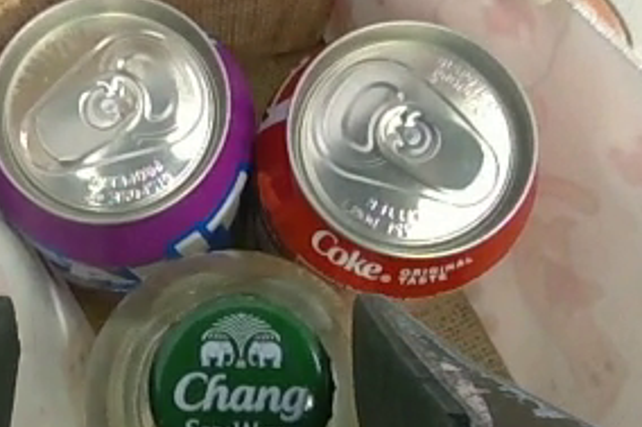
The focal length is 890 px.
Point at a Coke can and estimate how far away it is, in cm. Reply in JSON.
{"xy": [398, 136], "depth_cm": 18.8}
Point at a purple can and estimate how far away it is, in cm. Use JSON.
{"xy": [118, 111], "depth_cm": 19.3}
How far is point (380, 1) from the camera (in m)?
0.24
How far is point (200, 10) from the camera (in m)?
0.24
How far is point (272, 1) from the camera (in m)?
0.25
